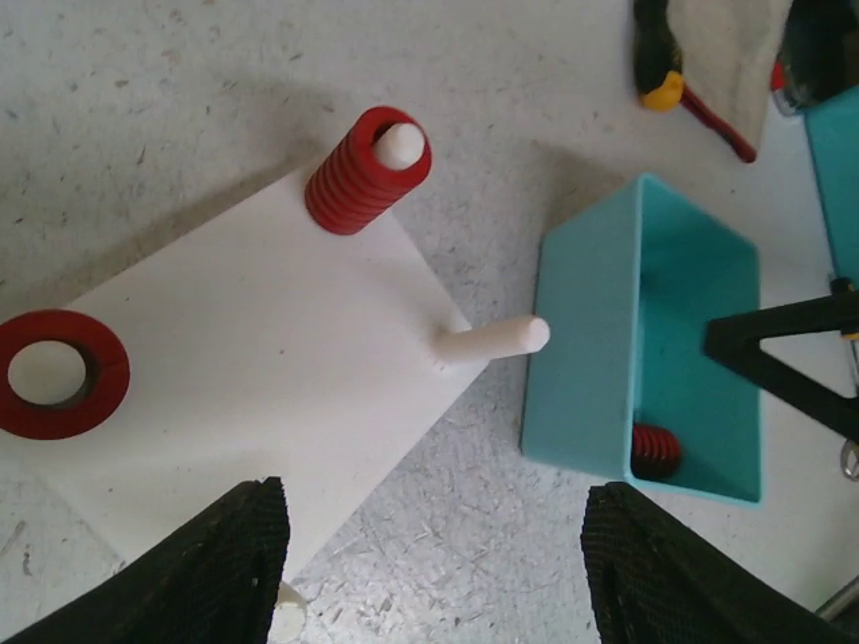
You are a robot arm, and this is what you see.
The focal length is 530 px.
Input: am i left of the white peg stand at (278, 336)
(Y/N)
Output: N.
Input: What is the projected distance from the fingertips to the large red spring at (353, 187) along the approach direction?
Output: 11.5 centimetres.
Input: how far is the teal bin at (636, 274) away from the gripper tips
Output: 17.1 centimetres.
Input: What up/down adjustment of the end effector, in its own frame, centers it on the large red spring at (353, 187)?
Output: 3.7 centimetres up.
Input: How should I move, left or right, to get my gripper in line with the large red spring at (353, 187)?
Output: Left.
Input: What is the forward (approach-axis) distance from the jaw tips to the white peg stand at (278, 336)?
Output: 10.8 centimetres.
